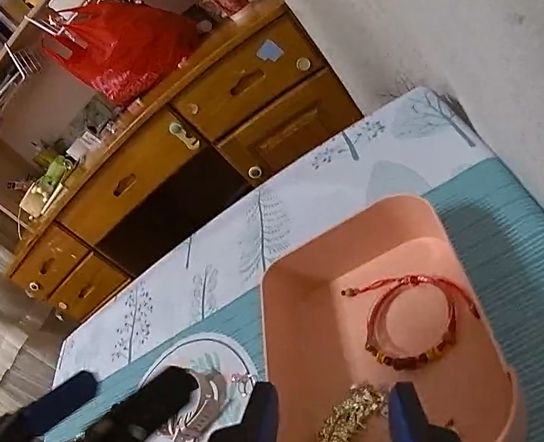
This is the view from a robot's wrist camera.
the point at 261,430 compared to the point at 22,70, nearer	point at 261,430
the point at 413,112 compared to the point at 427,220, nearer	point at 427,220
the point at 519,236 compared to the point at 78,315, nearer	point at 519,236
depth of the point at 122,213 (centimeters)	111.1
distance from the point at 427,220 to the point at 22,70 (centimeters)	126.8
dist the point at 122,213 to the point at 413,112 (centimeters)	92.0
